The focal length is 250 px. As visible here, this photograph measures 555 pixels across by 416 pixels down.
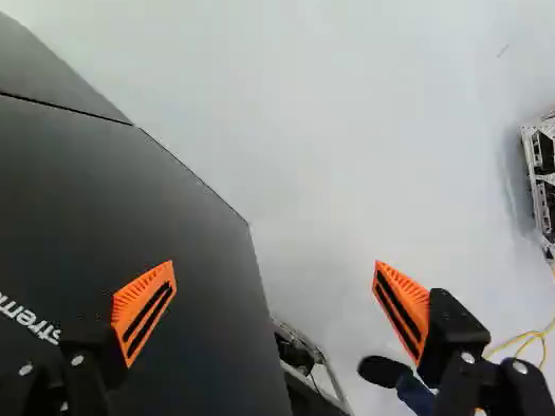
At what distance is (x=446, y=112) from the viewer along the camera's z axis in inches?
37.53

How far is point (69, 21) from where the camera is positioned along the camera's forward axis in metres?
0.69

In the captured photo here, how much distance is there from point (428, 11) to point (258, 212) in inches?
35.56

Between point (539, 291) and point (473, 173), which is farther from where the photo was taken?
point (539, 291)

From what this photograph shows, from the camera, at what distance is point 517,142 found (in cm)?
103.6

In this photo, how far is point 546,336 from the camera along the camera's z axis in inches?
53.29

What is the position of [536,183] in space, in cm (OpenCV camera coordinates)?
(105.0, -10.0, 102.0)

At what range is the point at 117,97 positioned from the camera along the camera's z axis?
2.475 ft

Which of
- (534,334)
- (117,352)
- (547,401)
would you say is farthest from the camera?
(534,334)

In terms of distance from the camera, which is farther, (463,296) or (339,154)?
(463,296)

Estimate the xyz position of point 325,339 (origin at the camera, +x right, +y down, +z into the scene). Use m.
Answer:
(0.203, 0.566, 1.068)

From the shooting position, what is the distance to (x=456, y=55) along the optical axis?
91.4 centimetres

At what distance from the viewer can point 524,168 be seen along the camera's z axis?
1.07 m

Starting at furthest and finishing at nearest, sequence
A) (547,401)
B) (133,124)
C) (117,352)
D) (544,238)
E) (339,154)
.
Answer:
(544,238)
(339,154)
(133,124)
(117,352)
(547,401)

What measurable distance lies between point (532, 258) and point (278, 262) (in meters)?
1.24

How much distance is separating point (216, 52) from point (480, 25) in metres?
0.94

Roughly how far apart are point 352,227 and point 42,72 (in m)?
0.97

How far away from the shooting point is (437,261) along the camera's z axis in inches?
42.97

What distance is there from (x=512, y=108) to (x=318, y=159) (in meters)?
0.82

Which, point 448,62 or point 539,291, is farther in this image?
point 539,291

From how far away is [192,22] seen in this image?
0.75m

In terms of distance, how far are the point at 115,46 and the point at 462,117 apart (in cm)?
120.5

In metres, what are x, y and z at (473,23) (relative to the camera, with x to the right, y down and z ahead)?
(0.696, -0.656, 0.901)
